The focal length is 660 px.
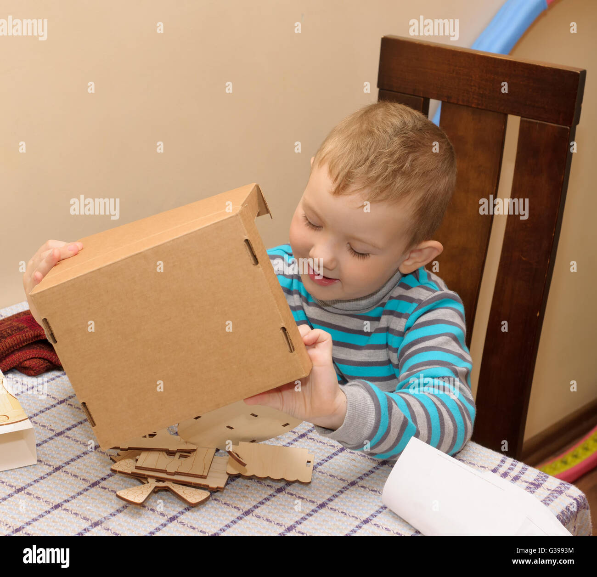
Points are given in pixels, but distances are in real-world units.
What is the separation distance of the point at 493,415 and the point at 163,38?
81 centimetres

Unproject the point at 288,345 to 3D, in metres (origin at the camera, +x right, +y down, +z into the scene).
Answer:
(-0.01, 0.05, 0.55)

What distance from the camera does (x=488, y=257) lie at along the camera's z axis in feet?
5.77

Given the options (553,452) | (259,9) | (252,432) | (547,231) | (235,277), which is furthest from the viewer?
(553,452)

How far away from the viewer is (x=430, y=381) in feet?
2.38

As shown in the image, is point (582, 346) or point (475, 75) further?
point (582, 346)

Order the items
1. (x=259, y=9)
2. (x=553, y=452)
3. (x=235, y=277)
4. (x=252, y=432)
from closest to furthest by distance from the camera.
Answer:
(x=235, y=277) < (x=252, y=432) < (x=259, y=9) < (x=553, y=452)

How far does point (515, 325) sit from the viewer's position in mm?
1024

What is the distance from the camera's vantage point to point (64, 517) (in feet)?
1.92

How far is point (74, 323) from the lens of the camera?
0.54 meters

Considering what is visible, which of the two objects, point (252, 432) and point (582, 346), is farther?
point (582, 346)

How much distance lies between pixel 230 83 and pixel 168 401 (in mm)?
764

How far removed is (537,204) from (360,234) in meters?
0.37

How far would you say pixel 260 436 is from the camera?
693mm

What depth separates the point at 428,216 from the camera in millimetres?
830

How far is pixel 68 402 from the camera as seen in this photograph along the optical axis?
2.49ft

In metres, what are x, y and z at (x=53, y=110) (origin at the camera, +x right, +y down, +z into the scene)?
(-0.36, -0.26, 0.97)

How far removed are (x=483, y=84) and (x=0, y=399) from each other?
78cm

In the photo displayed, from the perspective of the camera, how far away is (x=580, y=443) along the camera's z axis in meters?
2.05

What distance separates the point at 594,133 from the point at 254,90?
3.53 ft

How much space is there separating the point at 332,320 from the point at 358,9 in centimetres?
71

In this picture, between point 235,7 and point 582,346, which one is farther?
point 582,346

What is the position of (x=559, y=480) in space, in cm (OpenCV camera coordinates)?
(26, 19, 65)
